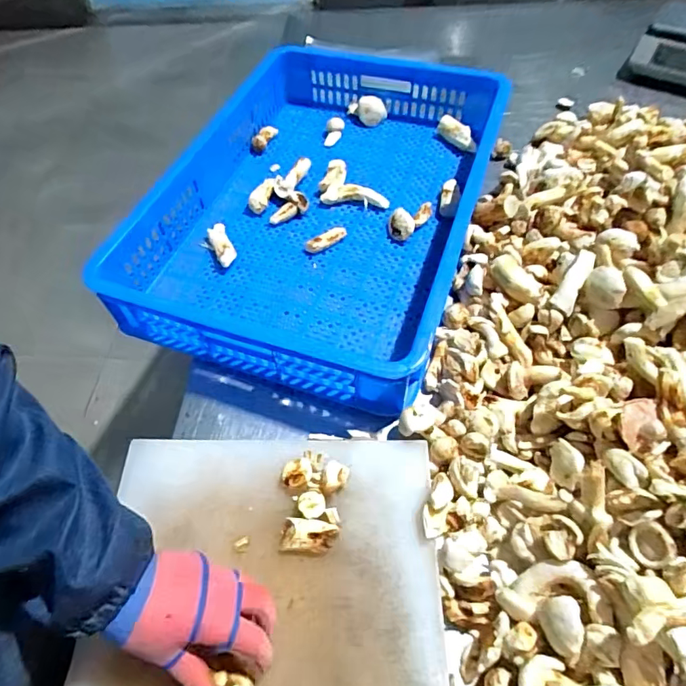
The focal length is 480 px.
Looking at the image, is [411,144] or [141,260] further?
[411,144]

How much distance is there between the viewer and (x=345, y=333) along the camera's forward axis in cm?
61.7

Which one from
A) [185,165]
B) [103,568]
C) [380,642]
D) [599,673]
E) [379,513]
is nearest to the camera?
[103,568]

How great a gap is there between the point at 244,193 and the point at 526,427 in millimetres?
553

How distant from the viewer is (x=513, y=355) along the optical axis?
570 millimetres

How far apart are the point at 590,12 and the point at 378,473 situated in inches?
45.25

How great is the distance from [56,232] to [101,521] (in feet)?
7.174

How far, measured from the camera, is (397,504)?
0.487 metres

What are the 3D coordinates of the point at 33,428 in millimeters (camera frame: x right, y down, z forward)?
(-226, 62, 347)

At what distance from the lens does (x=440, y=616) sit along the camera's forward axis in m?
0.434

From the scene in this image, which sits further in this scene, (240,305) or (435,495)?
(240,305)

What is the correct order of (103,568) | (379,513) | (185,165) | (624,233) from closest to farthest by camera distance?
1. (103,568)
2. (379,513)
3. (624,233)
4. (185,165)

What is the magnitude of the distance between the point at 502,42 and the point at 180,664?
1358 mm

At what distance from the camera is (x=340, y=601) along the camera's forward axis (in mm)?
441

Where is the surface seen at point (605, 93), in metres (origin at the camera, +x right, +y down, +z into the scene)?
(0.485, -0.463, 0.901)

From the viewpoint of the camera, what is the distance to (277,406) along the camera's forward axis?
0.572 m

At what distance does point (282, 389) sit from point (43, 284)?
1.916 metres

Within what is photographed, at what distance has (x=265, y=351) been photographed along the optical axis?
0.554 meters

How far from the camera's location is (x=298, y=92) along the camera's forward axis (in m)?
0.905

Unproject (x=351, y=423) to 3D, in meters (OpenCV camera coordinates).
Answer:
(0.009, 0.091, 0.561)

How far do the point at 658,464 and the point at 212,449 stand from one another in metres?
0.420

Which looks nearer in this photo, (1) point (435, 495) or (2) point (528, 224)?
(1) point (435, 495)

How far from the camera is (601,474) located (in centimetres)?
42.2
